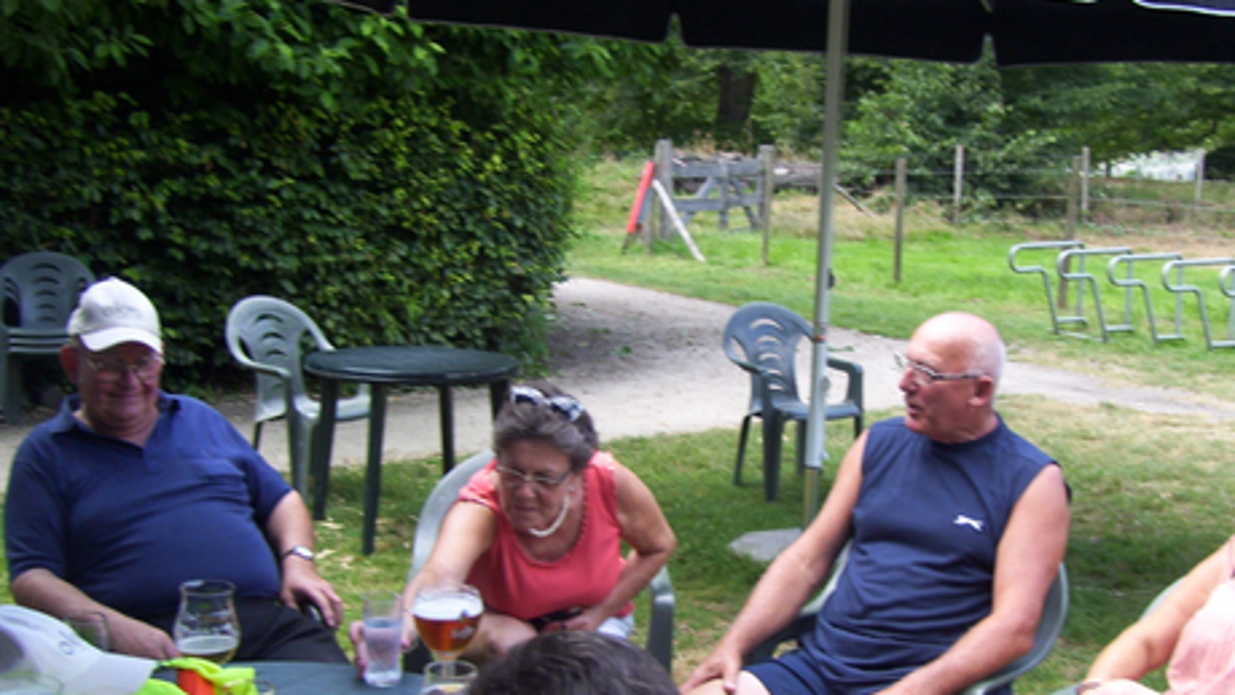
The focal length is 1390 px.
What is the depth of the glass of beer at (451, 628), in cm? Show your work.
Edges: (447, 587), (447, 661)
Real span ≈ 13.0 cm
Apparent span = 661 − 587 = 74 px
Distance from the camera = focal length × real span / apparent span = 1390 × 13.0 / 74 = 244.2 cm
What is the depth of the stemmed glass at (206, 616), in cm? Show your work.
Edges: (215, 580), (215, 663)
Real span ≈ 14.4 cm
Apparent span = 663 − 580 = 83 px
Distance from the camera = focal length × real span / apparent span = 1390 × 14.4 / 83 = 241.2 cm
